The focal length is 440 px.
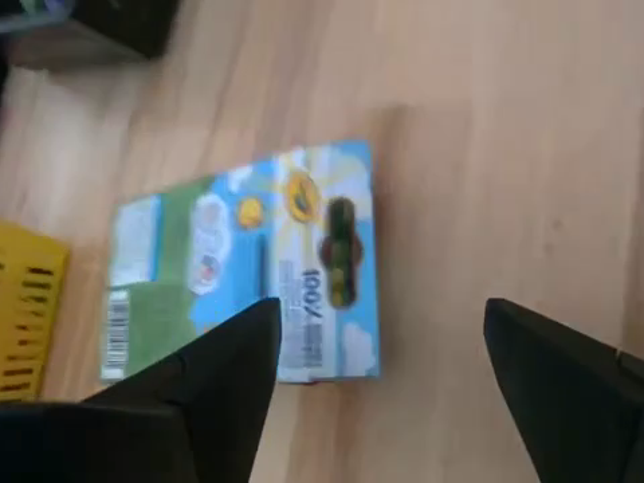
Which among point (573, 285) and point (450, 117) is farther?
point (450, 117)

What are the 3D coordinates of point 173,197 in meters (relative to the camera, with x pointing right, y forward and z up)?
(-0.054, 0.162, 0.016)

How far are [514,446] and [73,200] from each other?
25.1 centimetres

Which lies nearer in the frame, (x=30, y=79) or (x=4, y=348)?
(x=4, y=348)

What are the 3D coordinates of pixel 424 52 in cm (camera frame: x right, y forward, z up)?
(3.7, 15.4, 6.7)

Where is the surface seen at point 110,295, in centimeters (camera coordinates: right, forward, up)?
(-8.1, 17.0, -2.1)

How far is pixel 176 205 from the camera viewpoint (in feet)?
0.527

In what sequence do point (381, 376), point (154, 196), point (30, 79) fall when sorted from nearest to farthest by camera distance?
point (381, 376)
point (154, 196)
point (30, 79)

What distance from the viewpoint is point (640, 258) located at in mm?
108

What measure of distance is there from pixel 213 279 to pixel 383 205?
0.062 m

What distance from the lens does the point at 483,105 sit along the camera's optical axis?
5.45 inches

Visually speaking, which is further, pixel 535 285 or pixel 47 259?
pixel 47 259

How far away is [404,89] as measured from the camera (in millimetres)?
155

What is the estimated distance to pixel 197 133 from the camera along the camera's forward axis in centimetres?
20.9

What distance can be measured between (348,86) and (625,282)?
11.6 cm

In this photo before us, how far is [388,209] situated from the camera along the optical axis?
0.488ft

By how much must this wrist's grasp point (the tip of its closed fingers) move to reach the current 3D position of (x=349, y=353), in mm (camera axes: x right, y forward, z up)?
(-9, 9, -10)

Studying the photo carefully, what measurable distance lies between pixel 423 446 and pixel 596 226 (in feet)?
0.264

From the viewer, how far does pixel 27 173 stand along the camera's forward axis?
0.287 meters

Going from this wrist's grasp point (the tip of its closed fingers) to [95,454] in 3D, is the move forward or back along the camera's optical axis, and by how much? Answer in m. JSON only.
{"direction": "back", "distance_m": 0.066}

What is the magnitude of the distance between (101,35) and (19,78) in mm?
163

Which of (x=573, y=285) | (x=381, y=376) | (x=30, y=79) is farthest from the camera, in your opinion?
(x=30, y=79)

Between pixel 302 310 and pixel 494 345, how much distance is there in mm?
53

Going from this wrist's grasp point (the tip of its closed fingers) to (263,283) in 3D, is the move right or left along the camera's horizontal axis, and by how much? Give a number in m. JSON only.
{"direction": "left", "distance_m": 0.034}

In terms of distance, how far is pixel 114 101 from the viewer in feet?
0.826

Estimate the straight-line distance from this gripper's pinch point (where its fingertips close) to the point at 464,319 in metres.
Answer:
0.033

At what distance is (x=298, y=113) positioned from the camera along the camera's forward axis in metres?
0.179
